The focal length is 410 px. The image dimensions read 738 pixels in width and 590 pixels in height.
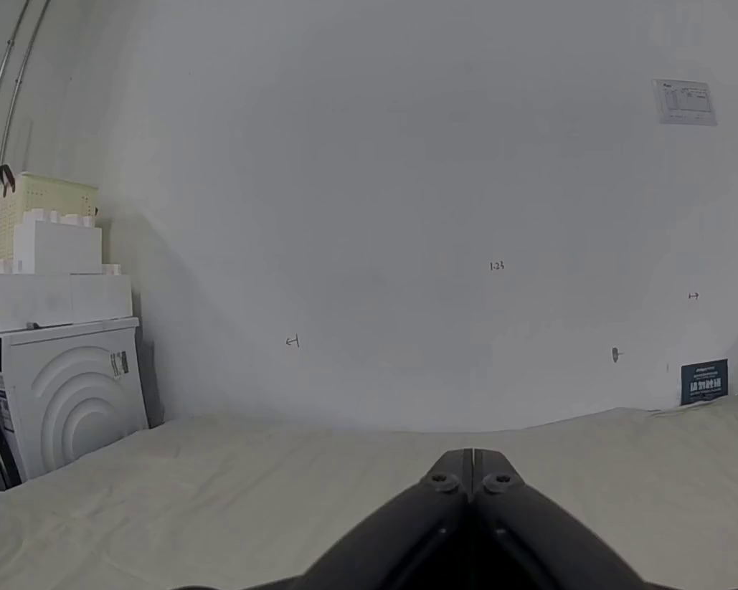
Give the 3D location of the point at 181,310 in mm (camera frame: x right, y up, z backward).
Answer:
(-692, -59, -1421)

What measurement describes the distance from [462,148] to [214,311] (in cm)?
97.9

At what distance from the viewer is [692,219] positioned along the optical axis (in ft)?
3.056

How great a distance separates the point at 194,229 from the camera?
1.394 meters

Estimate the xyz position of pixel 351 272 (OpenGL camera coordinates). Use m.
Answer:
(-0.055, 0.066, -1.228)

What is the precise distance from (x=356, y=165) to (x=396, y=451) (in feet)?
2.718

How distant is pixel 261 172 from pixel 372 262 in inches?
19.60

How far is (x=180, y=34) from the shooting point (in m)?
1.432

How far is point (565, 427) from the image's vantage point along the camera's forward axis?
3.140 ft

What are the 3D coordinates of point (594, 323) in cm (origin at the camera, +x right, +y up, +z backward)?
(63.8, -8.9, -103.2)

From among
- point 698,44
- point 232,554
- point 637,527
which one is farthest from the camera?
point 698,44

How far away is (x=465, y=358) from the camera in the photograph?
113.8cm

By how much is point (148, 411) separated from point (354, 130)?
1.310 metres

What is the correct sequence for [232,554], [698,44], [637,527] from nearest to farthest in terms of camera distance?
1. [637,527]
2. [232,554]
3. [698,44]

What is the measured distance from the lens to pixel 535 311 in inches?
42.50

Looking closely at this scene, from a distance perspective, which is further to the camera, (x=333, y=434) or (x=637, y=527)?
(x=333, y=434)

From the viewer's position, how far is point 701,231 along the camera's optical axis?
0.924 m

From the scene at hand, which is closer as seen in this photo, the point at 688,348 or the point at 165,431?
the point at 688,348

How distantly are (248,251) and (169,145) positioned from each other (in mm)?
587

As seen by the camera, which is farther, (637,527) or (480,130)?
(480,130)

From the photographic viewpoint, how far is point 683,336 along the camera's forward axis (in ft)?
3.121

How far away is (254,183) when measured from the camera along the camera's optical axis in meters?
1.317

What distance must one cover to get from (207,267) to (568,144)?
124.5 cm
